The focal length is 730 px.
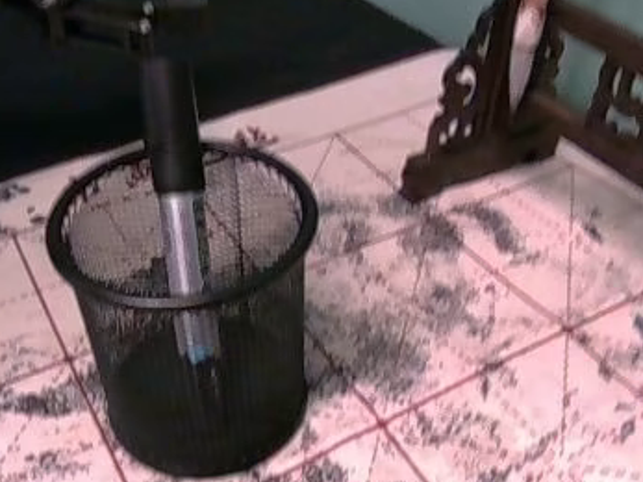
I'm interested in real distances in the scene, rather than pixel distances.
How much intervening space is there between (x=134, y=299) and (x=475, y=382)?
6.39 inches

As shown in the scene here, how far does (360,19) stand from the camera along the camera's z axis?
60.0 centimetres

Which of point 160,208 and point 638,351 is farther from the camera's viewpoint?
point 638,351

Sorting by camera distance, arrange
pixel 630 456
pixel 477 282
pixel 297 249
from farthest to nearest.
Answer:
pixel 477 282 > pixel 630 456 > pixel 297 249

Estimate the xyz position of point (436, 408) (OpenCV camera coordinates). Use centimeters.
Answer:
(4.8, 7.0, 30.2)

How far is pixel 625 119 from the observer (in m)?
0.35

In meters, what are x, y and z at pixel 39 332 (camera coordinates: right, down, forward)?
(-0.131, 0.043, 0.331)

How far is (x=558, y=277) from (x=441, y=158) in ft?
0.30

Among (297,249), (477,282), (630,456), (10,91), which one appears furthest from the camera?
(10,91)

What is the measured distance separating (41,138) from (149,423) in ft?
0.88

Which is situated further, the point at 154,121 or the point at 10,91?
the point at 10,91

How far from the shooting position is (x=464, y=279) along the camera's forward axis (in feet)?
1.20

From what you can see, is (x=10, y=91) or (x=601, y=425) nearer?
(x=601, y=425)

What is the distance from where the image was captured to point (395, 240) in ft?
1.27

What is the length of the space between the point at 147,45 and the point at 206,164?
8.6 cm

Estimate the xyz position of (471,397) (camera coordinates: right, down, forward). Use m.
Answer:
(0.063, 0.066, 0.307)

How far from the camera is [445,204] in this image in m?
0.41

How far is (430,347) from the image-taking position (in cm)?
32.8

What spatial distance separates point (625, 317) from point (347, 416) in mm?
143

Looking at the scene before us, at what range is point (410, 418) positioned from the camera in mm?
297

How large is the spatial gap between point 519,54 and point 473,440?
7.15 inches

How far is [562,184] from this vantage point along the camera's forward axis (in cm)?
42.8

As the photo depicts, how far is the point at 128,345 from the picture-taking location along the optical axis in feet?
0.76
